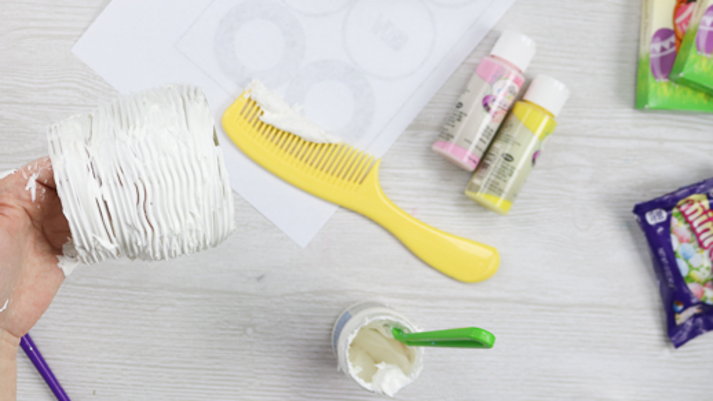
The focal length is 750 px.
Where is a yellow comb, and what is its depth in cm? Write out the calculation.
Pixel: (353, 190)
Opposite edges: (226, 110), (490, 276)
Apparent size = √((490 − 226)² + (276 − 110)²) = 312 px
True size ≈ 23.2 cm
Depth = focal length × true size ÷ apparent size = 750 × 23.2 ÷ 312 = 55.8 cm
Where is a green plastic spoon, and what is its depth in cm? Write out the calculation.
Pixel: (448, 338)
Opposite edges: (392, 335), (493, 339)
Apparent size = √((493 − 392)² + (339 − 335)²) = 101 px
True size ≈ 5.8 cm
Depth = focal length × true size ÷ apparent size = 750 × 5.8 ÷ 101 = 43.1 cm
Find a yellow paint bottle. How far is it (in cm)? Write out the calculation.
Pixel: (518, 145)
Opposite edges: (483, 206), (555, 79)
Apparent size = √((555 − 483)² + (206 − 79)²) = 146 px
True size ≈ 10.6 cm
Depth = focal length × true size ÷ apparent size = 750 × 10.6 ÷ 146 = 54.5 cm
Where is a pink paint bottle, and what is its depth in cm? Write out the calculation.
Pixel: (485, 101)
Opposite edges: (450, 161), (523, 35)
Apparent size = √((523 − 450)² + (161 − 35)²) = 146 px
True size ≈ 10.6 cm
Depth = focal length × true size ÷ apparent size = 750 × 10.6 ÷ 146 = 54.5 cm
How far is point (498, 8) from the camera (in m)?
0.573
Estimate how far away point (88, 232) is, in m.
0.415
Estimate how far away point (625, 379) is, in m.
0.590
